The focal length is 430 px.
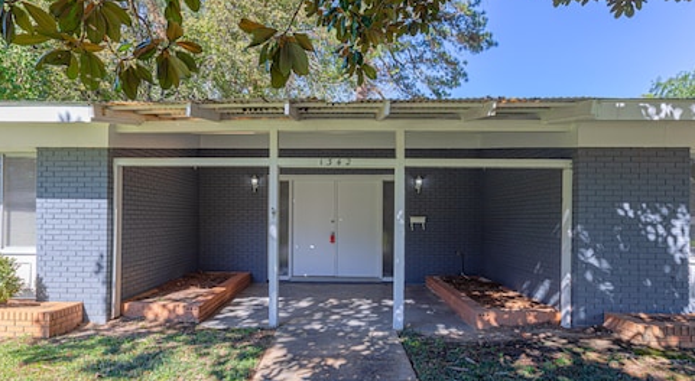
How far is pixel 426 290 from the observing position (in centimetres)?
815

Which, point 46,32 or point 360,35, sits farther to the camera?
point 360,35

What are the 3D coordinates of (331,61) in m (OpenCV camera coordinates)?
(-0.46, -3.49, 11.79)

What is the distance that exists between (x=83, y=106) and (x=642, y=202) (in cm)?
712

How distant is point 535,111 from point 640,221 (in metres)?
2.02

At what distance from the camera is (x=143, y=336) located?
16.4 ft

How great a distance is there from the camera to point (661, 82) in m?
31.2

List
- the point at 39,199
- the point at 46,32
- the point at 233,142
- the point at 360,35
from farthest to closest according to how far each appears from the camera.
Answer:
the point at 233,142 → the point at 39,199 → the point at 360,35 → the point at 46,32

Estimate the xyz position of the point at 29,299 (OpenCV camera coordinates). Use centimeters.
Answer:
(-446, 153, 566)

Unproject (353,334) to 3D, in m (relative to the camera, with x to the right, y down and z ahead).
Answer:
(0.06, 1.82, 5.37)

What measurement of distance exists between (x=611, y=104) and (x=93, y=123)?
6342 mm

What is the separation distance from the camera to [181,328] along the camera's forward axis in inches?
212

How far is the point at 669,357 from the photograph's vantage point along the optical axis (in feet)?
15.6

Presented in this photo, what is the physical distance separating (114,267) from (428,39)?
31.9 ft

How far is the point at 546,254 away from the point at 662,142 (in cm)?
199

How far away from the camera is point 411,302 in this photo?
23.3ft

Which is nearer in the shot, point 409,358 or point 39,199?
point 409,358

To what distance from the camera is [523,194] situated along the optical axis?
7.09 metres

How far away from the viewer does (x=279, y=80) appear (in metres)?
2.02

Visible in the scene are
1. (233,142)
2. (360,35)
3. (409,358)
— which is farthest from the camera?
(233,142)

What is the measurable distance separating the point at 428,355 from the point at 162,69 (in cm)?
397

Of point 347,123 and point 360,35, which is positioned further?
point 347,123

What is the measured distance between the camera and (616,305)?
18.8 ft
